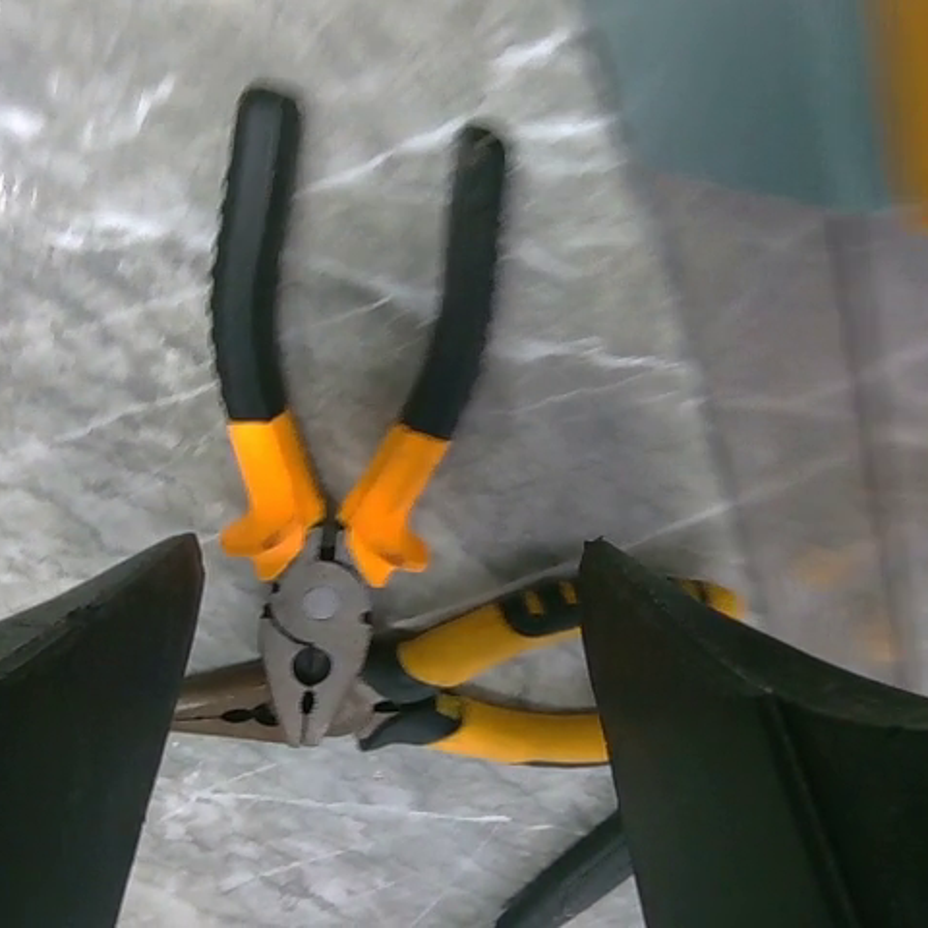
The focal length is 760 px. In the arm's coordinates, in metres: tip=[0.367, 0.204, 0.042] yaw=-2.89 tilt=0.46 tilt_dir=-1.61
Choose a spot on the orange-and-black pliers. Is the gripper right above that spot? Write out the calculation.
Orange-and-black pliers: pixel (321, 559)
Where the gripper would land: (379, 526)
Gap right in the picture ≈ -0.012 m
Gap up in the picture ≈ -0.009 m
Picture right, in the arm's axes = (cos(yaw), sin(yaw)) = (cos(-2.89), sin(-2.89)) = (-0.969, -0.249)
Picture up, in the arm's axes = (-sin(yaw), cos(yaw)) = (0.249, -0.969)
Move = gap right × picture right + gap up × picture up = -0.012 × (-0.969, -0.249) + (-0.009) × (0.249, -0.969) = (0.009, 0.012) m
Target = tip + move = (0.367, 0.204) + (0.009, 0.012) = (0.376, 0.216) m
Distance to move = √(0.009² + 0.012²) = 0.015 m
Lined up (within 0.02 m)? 0.015 < 0.02, so yes
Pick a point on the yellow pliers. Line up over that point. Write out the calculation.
Yellow pliers: pixel (399, 704)
Where the gripper would land: (379, 526)
Gap right in the picture ≈ 0.004 m
Gap up in the picture ≈ -0.056 m
Picture right, in the arm's axes = (cos(yaw), sin(yaw)) = (cos(-2.89), sin(-2.89)) = (-0.969, -0.249)
Picture up, in the arm's axes = (-sin(yaw), cos(yaw)) = (0.249, -0.969)
Move = gap right × picture right + gap up × picture up = 0.004 × (-0.969, -0.249) + (-0.056) × (0.249, -0.969) = (-0.018, 0.053) m
Target = tip + move = (0.367, 0.204) + (-0.018, 0.053) = (0.349, 0.257) m
Distance to move = √((-0.018)² + 0.053²) = 0.056 m
Already lined up (within 0.02 m)? 0.056 ≥ 0.02, so no
